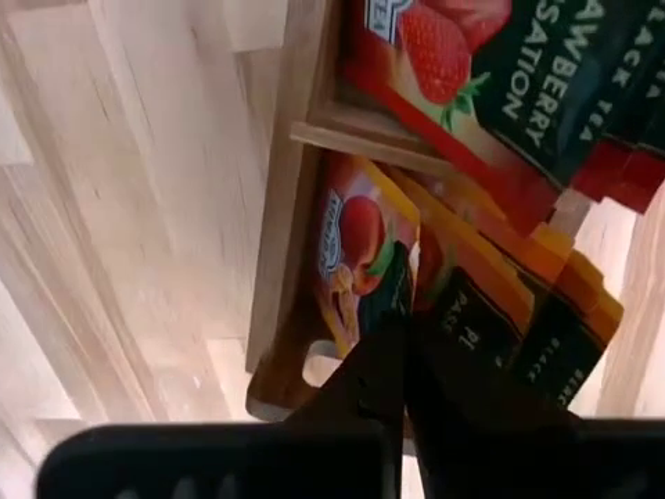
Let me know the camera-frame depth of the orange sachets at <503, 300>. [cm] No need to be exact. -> Roughly 10 cm.
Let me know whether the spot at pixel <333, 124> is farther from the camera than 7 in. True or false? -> False
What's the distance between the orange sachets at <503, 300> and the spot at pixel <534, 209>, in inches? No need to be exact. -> It comes to 1 in.
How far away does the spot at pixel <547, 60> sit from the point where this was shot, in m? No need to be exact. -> About 0.08 m from the camera.
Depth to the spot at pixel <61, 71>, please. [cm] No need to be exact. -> Maybe 16 cm.
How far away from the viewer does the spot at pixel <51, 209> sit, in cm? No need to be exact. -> Looks like 19 cm.
